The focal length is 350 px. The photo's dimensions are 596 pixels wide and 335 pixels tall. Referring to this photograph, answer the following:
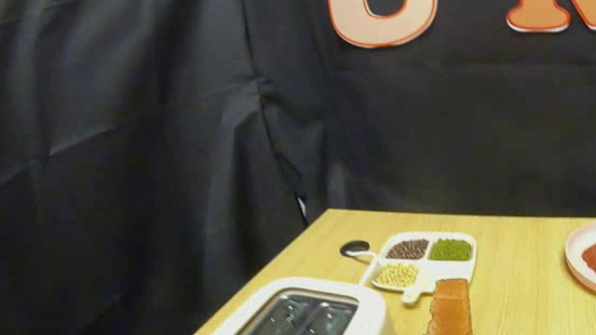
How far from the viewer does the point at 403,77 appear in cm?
77.4

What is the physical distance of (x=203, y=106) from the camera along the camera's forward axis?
34.85 inches

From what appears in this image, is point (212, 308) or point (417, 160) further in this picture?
point (212, 308)

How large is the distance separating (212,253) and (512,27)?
3.056 ft

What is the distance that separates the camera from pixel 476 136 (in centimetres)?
70.4

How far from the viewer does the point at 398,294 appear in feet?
1.514

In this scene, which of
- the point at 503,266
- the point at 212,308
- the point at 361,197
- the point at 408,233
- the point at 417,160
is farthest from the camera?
the point at 361,197

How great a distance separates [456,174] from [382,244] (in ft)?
1.020

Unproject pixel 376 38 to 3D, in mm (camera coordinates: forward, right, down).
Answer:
(776, 158, -349)

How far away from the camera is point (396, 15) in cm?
71.6

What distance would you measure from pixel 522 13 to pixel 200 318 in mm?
1132

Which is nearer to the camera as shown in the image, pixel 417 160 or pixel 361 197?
pixel 417 160

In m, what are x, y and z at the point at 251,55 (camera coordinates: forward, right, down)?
(0.953, -0.156, -0.349)

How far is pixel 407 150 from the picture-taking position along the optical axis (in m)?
0.850

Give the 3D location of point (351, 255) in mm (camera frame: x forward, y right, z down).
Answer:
(604, 89, 176)

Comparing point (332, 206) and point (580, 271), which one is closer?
point (580, 271)

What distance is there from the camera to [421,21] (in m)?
0.681

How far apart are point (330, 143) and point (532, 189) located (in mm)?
579

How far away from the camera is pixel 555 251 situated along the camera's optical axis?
17.42 inches

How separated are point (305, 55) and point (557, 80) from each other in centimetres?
64.6

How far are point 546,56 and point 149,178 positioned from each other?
916 mm

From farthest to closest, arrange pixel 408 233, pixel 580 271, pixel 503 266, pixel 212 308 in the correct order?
1. pixel 212 308
2. pixel 408 233
3. pixel 503 266
4. pixel 580 271

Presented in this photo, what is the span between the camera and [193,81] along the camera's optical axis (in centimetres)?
85.7
